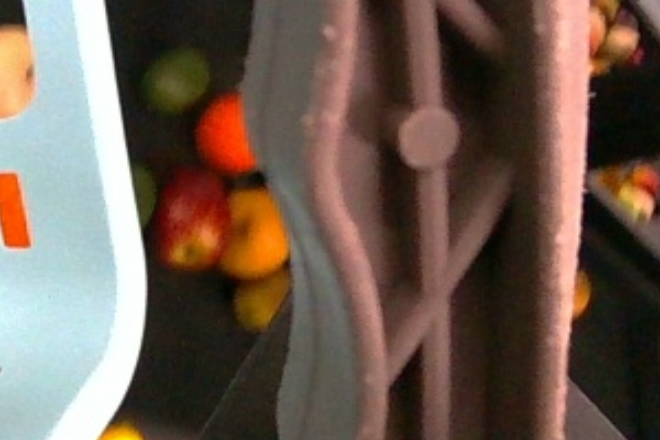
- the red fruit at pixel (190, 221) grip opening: 7 centimeters.
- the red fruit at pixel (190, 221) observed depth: 75 centimeters.
